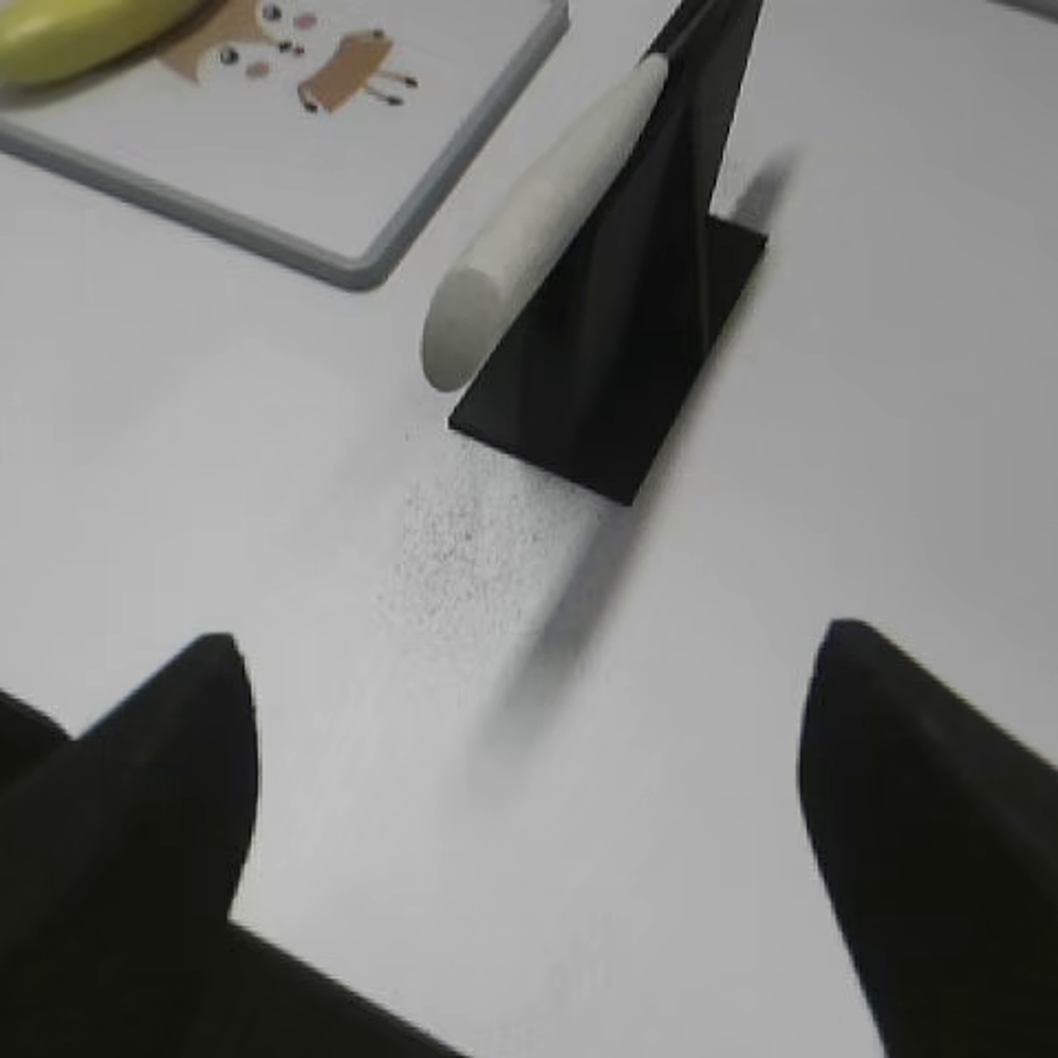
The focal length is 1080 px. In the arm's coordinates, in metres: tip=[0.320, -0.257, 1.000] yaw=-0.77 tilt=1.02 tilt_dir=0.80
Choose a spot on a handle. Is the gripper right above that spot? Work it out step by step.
Handle: pixel (532, 221)
Going straight down, the gripper lands at: (518, 1027)
Offset right in the image ≈ 0.002 m
Offset up in the image ≈ 0.160 m
Image right, in the arm's axes = (cos(yaw), sin(yaw)) = (cos(-0.77), sin(-0.77)) = (0.718, -0.696)
Image up, in the arm's axes = (-sin(yaw), cos(yaw)) = (0.696, 0.718)
Move = offset right * image right + offset up * image up = 0.002 * (0.718, -0.696) + 0.160 * (0.696, 0.718) = (0.113, 0.113) m
Target = tip + move = (0.320, -0.257) + (0.113, 0.113) = (0.433, -0.144) m
Distance to move = sqrt(0.113^2 + 0.113^2) = 0.160 m
Lined up (within 0.02 m)? 0.160 >= 0.02, so no
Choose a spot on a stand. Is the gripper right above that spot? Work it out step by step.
Stand: pixel (600, 331)
Going straight down, the gripper lands at: (518, 1027)
Offset right in the image ≈ 0.027 m
Offset up in the image ≈ 0.203 m
Image right, in the arm's axes = (cos(yaw), sin(yaw)) = (cos(-0.77), sin(-0.77)) = (0.718, -0.696)
Image up, in the arm's axes = (-sin(yaw), cos(yaw)) = (0.696, 0.718)
Move = offset right * image right + offset up * image up = 0.027 * (0.718, -0.696) + 0.203 * (0.696, 0.718) = (0.161, 0.127) m
Target = tip + move = (0.320, -0.257) + (0.161, 0.127) = (0.481, -0.130) m
Distance to move = sqrt(0.161^2 + 0.127^2) = 0.205 m
Lined up (within 0.02 m)? 0.205 >= 0.02, so no
